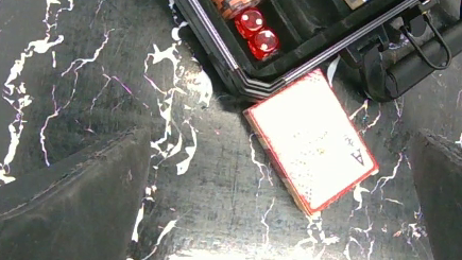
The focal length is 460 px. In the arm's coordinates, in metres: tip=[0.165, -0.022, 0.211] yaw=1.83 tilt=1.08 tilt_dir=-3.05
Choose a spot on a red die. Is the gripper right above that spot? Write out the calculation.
Red die: at (264, 42)
Where the gripper would land: (203, 153)
Error right in the image ≈ 0.038 m
Error up in the image ≈ 0.079 m
Image right, in the arm's axes = (cos(yaw), sin(yaw)) = (cos(1.83), sin(1.83)) = (-0.256, 0.967)
Image up, in the arm's axes = (-sin(yaw), cos(yaw)) = (-0.967, -0.256)
Move = error right × image right + error up × image up = 0.038 × (-0.256, 0.967) + 0.079 × (-0.967, -0.256) = (-0.086, 0.017) m
Goal = tip + move = (0.165, -0.022) + (-0.086, 0.017) = (0.079, -0.005) m
Distance to move = √((-0.086)² + 0.017²) = 0.088 m
Lined up (within 0.02 m)? 0.088 ≥ 0.02, so no
